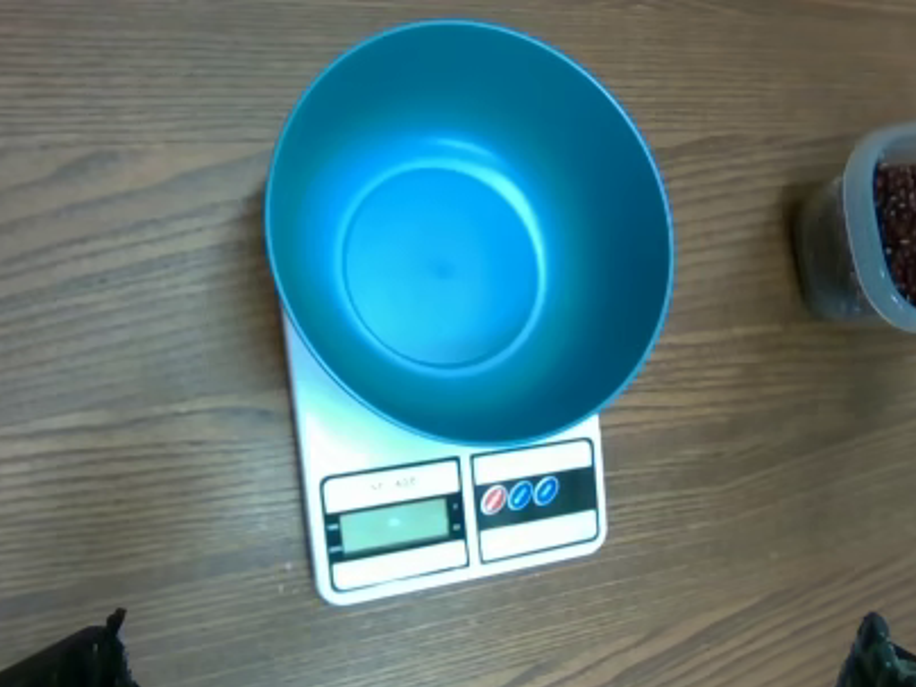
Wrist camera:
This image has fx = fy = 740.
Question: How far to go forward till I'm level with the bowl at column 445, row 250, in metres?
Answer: roughly 0.272 metres

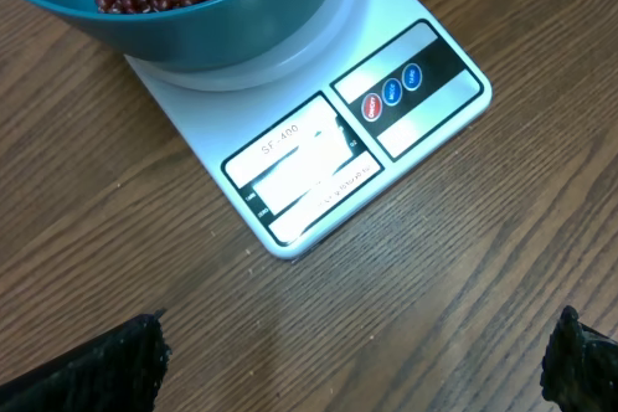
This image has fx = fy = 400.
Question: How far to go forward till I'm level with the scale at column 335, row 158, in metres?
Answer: roughly 0.129 metres

